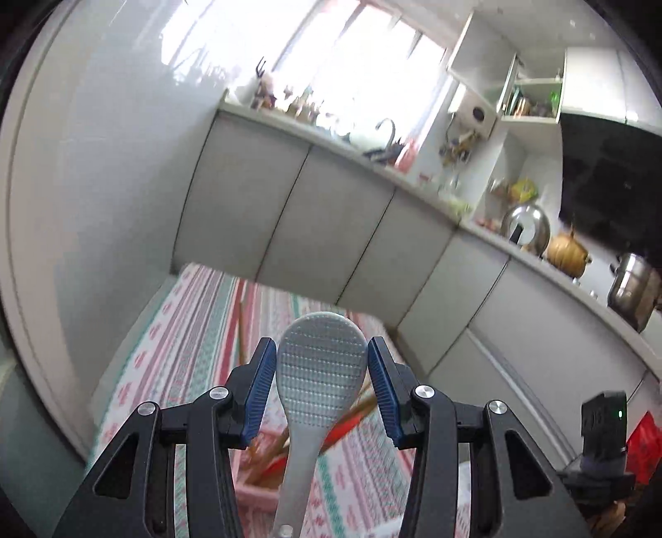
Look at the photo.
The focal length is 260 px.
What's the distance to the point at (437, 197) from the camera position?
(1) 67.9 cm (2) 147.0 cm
(2) 147.0 cm

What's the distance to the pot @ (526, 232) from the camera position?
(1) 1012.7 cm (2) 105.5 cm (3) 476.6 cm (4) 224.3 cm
(2) 105.5 cm

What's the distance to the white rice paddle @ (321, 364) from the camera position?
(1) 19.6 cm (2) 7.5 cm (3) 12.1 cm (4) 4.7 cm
(3) 12.1 cm

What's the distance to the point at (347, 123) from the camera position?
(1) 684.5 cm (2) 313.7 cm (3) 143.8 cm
(3) 143.8 cm

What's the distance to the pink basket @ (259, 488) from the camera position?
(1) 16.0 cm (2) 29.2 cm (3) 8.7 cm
(1) 16.0 cm

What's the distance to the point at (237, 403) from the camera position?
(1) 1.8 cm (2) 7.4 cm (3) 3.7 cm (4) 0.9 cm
(2) 7.4 cm

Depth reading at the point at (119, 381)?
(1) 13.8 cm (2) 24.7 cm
(2) 24.7 cm

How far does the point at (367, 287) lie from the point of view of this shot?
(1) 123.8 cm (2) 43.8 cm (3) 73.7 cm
(1) 123.8 cm

